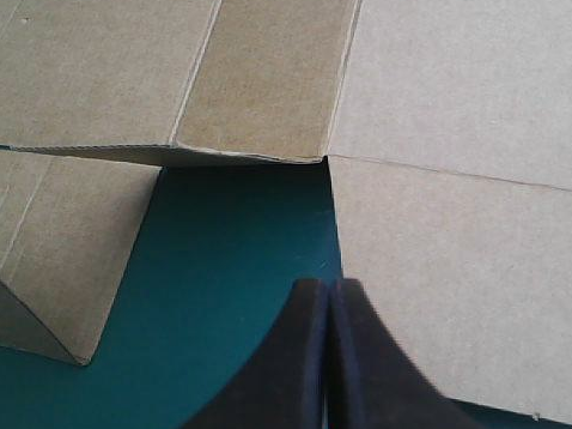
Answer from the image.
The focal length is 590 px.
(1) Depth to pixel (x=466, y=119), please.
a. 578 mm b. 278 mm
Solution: b
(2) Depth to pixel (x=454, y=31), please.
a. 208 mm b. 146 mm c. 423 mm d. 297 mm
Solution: d
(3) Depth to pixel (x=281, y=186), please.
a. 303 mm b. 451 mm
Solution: a
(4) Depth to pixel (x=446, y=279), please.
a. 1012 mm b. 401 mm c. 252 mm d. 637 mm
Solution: c
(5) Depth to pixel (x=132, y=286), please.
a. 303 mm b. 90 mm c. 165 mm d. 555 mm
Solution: a
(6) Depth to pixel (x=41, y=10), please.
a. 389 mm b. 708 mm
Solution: a
